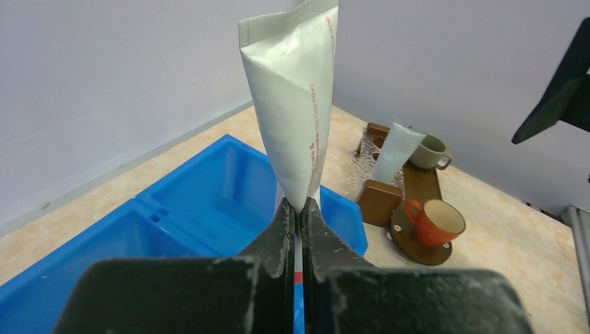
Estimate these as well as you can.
Measured point to point, the surface at [214, 166] and the surface at [98, 237] are 16.3 centimeters apart.
In this photo, of the surface at [232, 129] and the surface at [214, 166], the more distant one is the surface at [232, 129].
Between the surface at [236, 250] and the surface at [98, 237], the one more in the foreground is the surface at [98, 237].
The real-world distance between the surface at [118, 229] and the surface at [364, 51] is approximately 67.0 centimeters.
Ranking the surface at [364, 51] and the surface at [174, 231] by depth, the farther comes out as the surface at [364, 51].
The surface at [118, 229] sits 29.2 centimeters from the camera.
